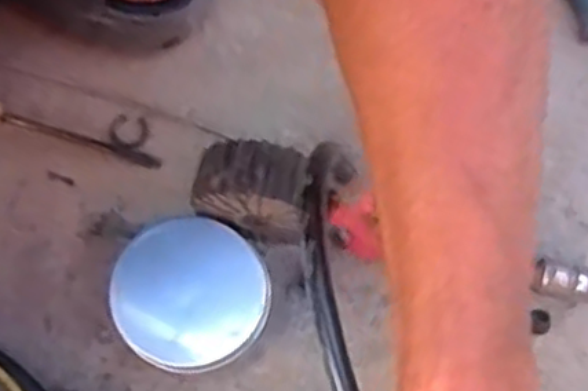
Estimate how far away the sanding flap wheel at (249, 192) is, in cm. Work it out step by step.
Endpoints: (190, 192), (305, 192)
Actual size ≈ 6.1 cm
Apparent size = 305 - 190 = 115 px
Focal length ≈ 880 px
Distance from the camera = focal length * actual size / apparent size = 880 * 6.1 / 115 = 46.7 cm
